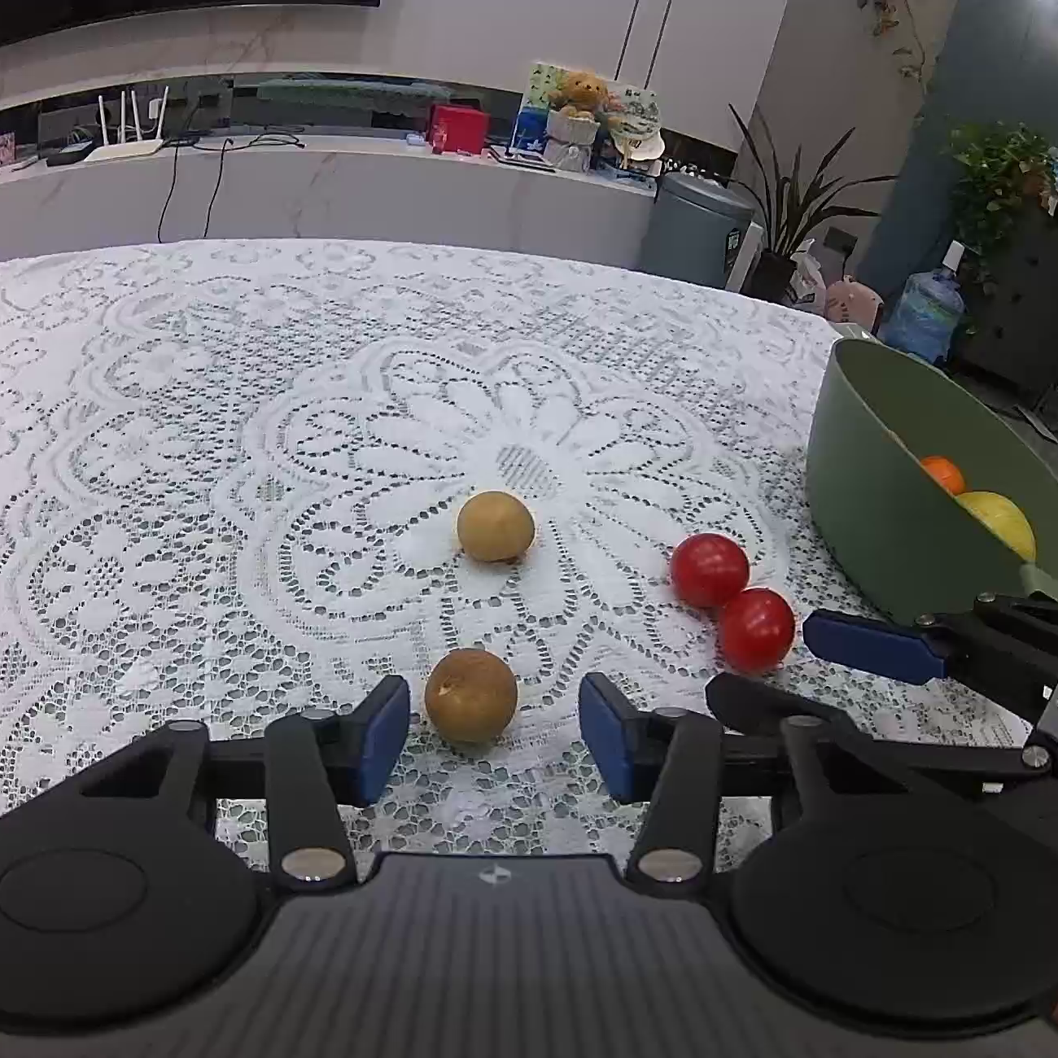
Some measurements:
Find the depth of the grey bin at (701, 218). [mm] Return JSON.
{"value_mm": 1254}

which is nearer, the round brown fruit at (470, 696) or the green bowl at (908, 545)
Return JSON.
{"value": "round brown fruit"}

How wide is the round brown fruit at (470, 696), for grasping purposes? [mm] Return JSON.
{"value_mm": 26}

What's the distance to the round red tomato-like fruit at (710, 567) from the camera position? [mm] Return JSON.
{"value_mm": 216}

